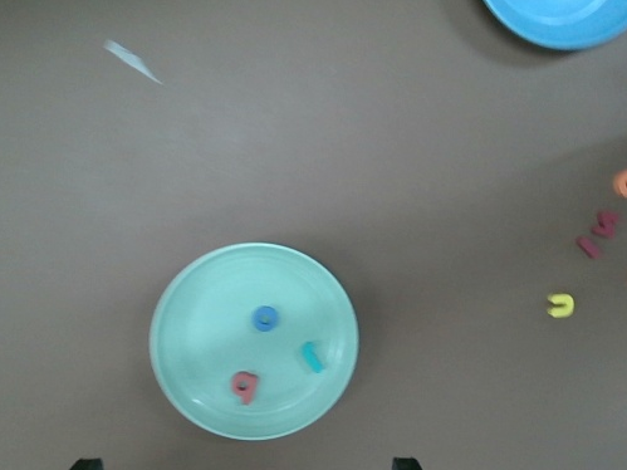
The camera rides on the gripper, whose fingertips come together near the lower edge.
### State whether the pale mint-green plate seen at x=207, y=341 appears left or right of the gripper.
Left.

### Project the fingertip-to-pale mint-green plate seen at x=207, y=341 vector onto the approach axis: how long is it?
320 mm.

